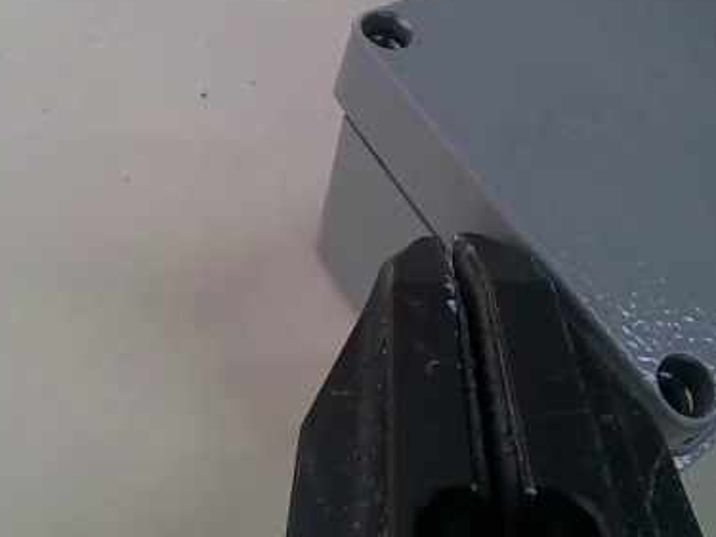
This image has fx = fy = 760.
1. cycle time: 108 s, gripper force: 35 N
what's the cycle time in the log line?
108 s
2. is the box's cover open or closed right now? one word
Closed
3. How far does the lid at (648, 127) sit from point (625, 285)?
0.029 m.
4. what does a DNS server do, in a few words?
Translates domain names to IP addresses
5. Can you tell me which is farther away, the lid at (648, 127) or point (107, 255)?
Point (107, 255).
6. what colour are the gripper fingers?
The gripper fingers are black.
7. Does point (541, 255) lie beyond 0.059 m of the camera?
Yes.
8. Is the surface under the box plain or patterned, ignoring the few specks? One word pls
Plain
